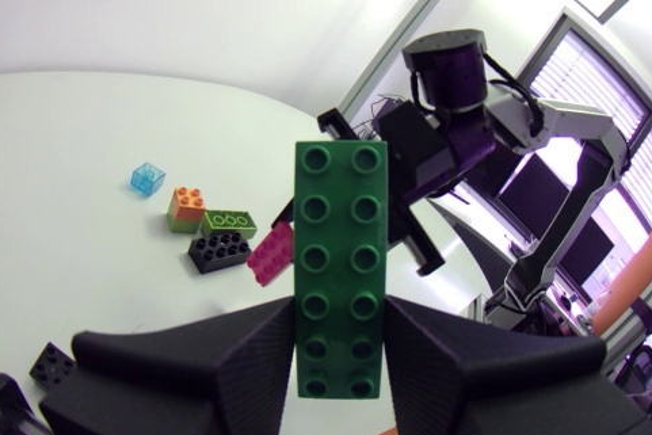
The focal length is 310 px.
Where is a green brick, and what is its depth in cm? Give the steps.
Position in the image: (340, 182)
Edges: (294, 269), (385, 269)
Apparent size = 385 - 294 = 91 px
True size ≈ 3.1 cm
Distance from the camera = focal length * true size / apparent size = 310 * 3.1 / 91 = 10.6 cm
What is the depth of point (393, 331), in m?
0.09
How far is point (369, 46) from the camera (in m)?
1.27
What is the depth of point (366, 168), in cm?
10.4
